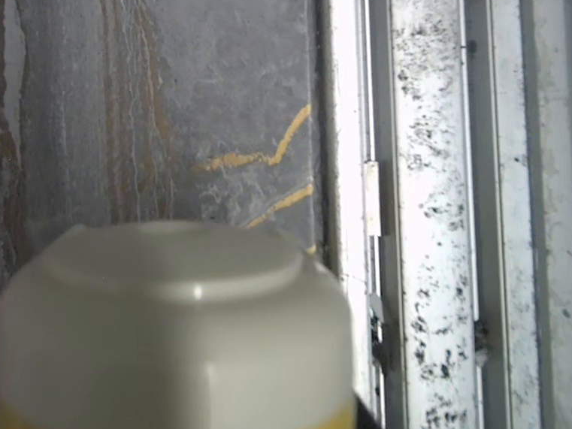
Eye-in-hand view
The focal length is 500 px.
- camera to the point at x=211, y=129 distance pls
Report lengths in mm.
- Depth: 151 millimeters.
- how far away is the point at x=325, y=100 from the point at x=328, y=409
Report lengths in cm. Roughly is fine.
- Somewhere around 10 centimeters.
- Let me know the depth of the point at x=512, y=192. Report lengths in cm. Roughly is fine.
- Around 17 centimeters.
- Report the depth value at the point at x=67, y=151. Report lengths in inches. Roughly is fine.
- 6 inches.
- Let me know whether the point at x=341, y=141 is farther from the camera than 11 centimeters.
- Yes.
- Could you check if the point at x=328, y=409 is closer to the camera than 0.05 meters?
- No.
